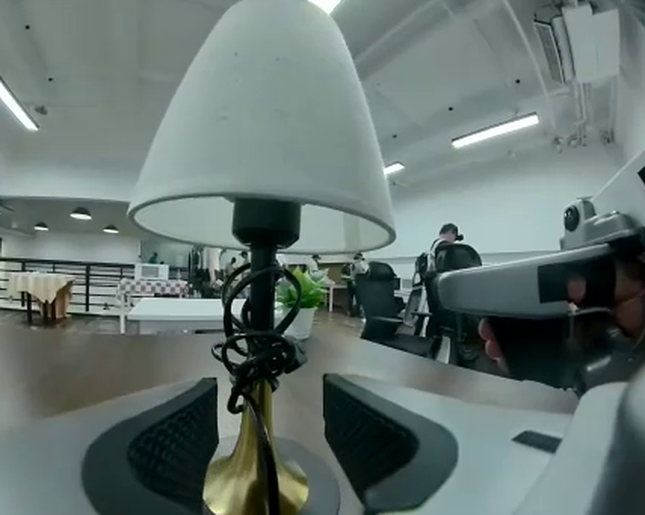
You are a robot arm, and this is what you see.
1. Please verify whether the lens is less than 7 meters from pixel (413, 118). Yes or no?
Yes.
2. quick q: pixel (395, 150) farther from cam than pixel (440, 101)? Yes or no?
Yes.
3. How far does the camera sit from pixel (115, 85) in m? Just the number.
2.00
4. Please give distance of pixel (275, 100) from pixel (185, 68). (Unit: m) Just the number.
3.64
5. how far pixel (395, 150) from pixel (413, 118)
(Unit: m) Just the number.
0.91
6. Can you measure pixel (115, 85) to pixel (384, 114) in m? Just the number.
4.07
7. Tell me if pixel (275, 100) is nearer to the camera than 0.04 meters. Yes or no?
No.
8. distance from camera to pixel (185, 68) in m? Just the number.
2.18
